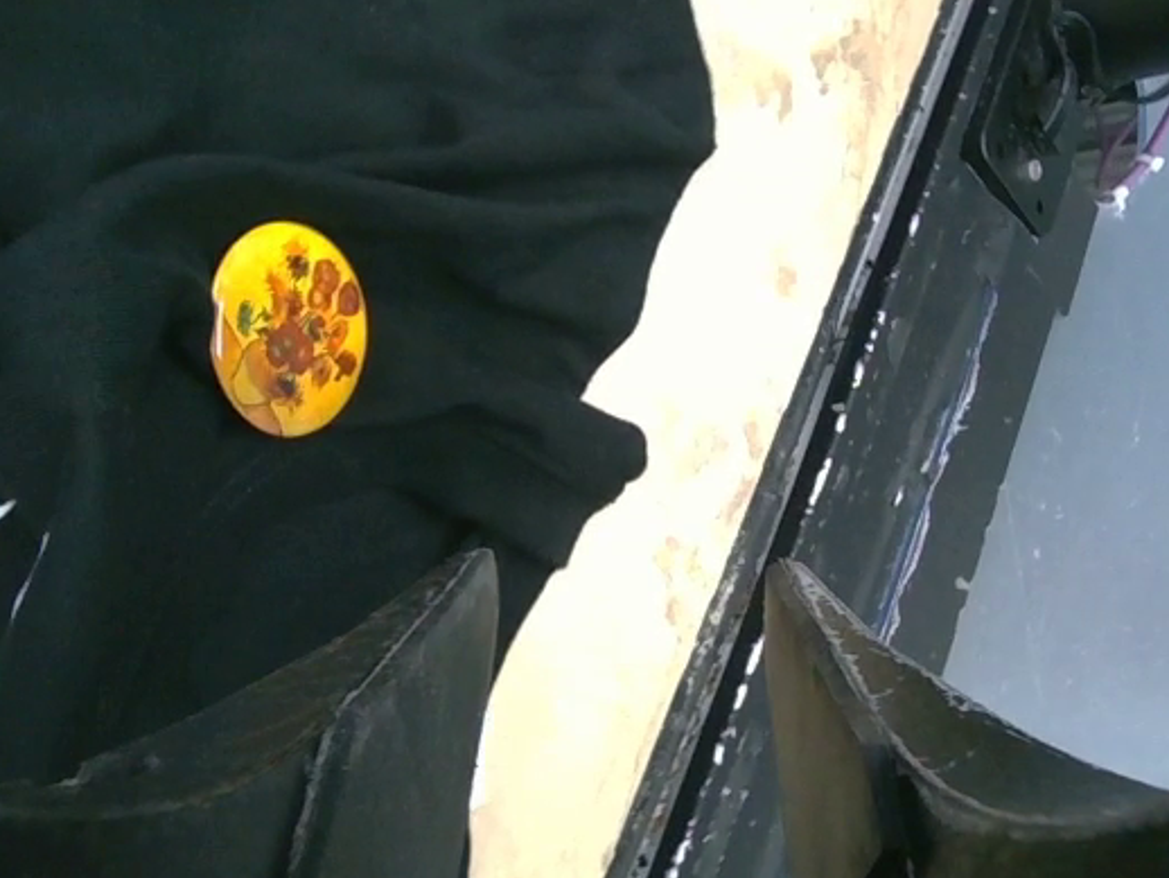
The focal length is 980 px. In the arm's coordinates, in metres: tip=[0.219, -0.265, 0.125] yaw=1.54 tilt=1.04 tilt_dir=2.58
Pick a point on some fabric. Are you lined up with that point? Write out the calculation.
Fabric: pixel (64, 71)
Going straight down, the gripper lands at: (343, 516)
Offset right in the image ≈ -0.063 m
Offset up in the image ≈ 0.084 m
Image right, in the arm's axes = (cos(yaw), sin(yaw)) = (cos(1.54), sin(1.54)) = (0.031, 1.000)
Image up, in the arm's axes = (-sin(yaw), cos(yaw)) = (-1.000, 0.031)
Move = offset right × image right + offset up × image up = -0.063 × (0.031, 1.000) + 0.084 × (-1.000, 0.031) = (-0.086, -0.060) m
Target = tip + move = (0.219, -0.265) + (-0.086, -0.060) = (0.133, -0.325) m
Length of the move = √((-0.086)² + (-0.060)²) = 0.105 m
Lined up (within 0.02 m)? 0.105 ≥ 0.02, so no
